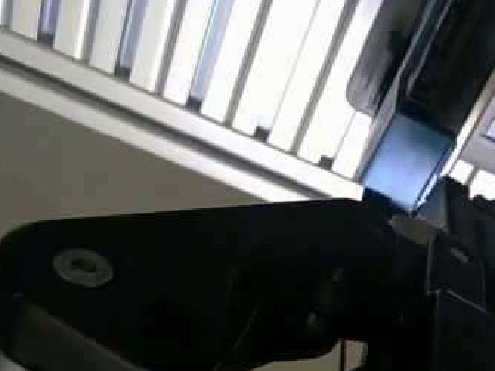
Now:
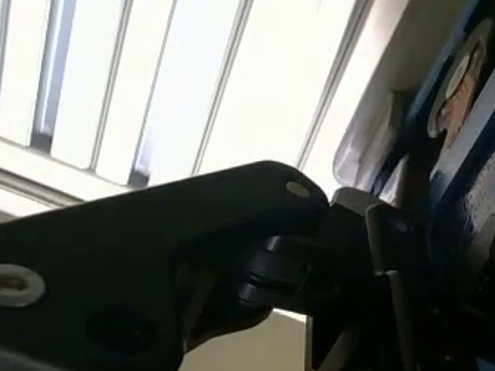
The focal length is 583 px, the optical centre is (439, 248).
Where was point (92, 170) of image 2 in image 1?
[160, 93]
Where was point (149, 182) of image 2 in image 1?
[204, 102]
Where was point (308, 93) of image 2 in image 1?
[326, 29]
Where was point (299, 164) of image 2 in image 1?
[319, 87]
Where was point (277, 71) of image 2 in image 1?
[302, 12]
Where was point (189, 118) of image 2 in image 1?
[236, 50]
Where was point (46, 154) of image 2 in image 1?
[126, 80]
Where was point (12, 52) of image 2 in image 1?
out of view
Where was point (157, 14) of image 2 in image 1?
out of view
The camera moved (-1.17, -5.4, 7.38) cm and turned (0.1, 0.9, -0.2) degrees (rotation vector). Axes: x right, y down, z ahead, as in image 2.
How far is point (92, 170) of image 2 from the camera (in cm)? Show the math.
In image 1: (160, 93)
Lens distortion: small
Corrected for the turn = (160, 93) rotated by (-0.1, -0.9, 0.2) degrees = (149, 92)
Shift in y = 92 - 170 = -78 px
Pixels from centre = 92 - 248 = -156 px
Depth = (focal length * move down - pixels from centre * move ahead) / shift = (583 * (-5.4) - (-156) * 7.38) / (-78) = (-3148.2 - (-1151.28)) / (-78) = -1996.92 / (-78) = 25.6 cm
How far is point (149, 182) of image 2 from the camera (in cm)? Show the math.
In image 1: (204, 102)
Lens distortion: small
Corrected for the turn = (204, 102) rotated by (-0.1, -0.9, 0.2) degrees = (194, 101)
Shift in y = 101 - 182 = -81 px
Pixels from centre = 101 - 248 = -147 px
Depth = (focal length * move down - pixels from centre * move ahead) / shift = (583 * (-5.4) - (-147) * 7.38) / (-81) = (-3148.2 - (-1084.86)) / (-81) = -2063.34 / (-81) = 25.5 cm
